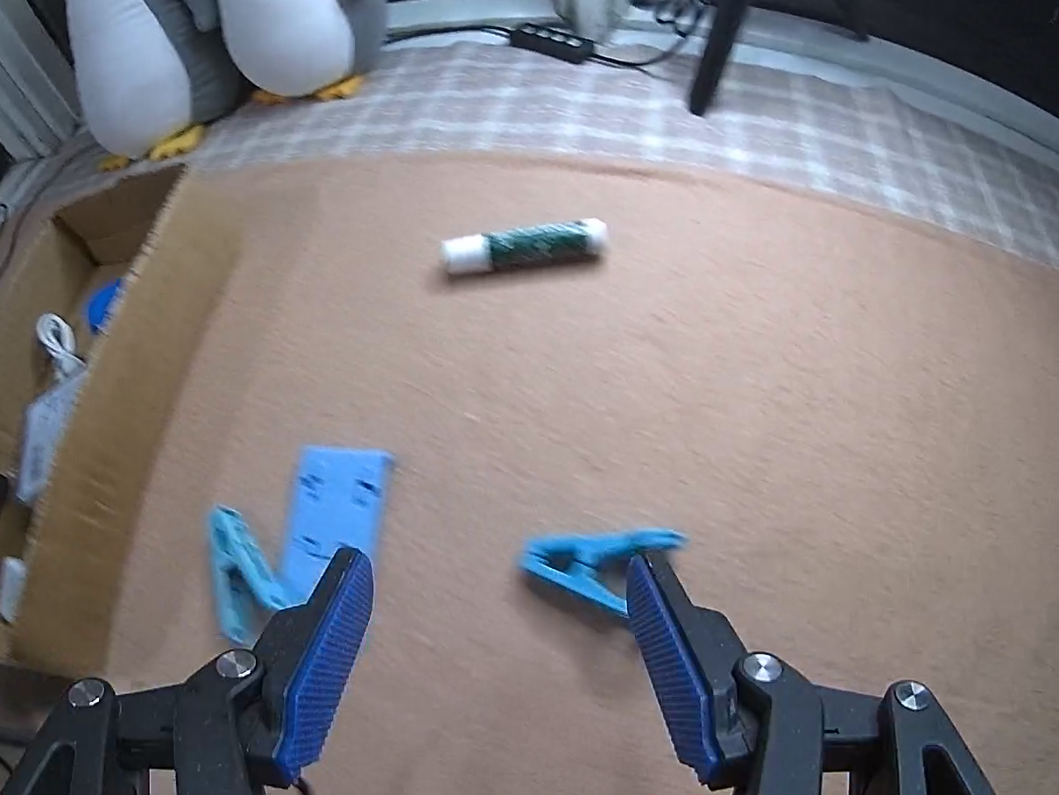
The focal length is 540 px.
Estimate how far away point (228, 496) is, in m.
0.215
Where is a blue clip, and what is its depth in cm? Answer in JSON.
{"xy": [591, 565], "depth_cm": 17.1}
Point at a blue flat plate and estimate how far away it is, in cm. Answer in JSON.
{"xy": [336, 504], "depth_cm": 19.8}
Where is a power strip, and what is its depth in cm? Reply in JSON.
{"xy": [552, 41], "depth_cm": 31.2}
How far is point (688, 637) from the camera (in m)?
0.082
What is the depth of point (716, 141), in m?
0.259
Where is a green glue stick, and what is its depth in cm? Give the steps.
Pixel: (522, 243)
Edge pixels: (440, 260), (607, 237)
Size in pixels = √((607 − 440)² + (260 − 237)²) = 169 px
Physical size ≈ 7.3 cm
Distance from the camera = focal length × physical size ÷ size in pixels = 540 × 7.3 ÷ 169 = 23.3 cm
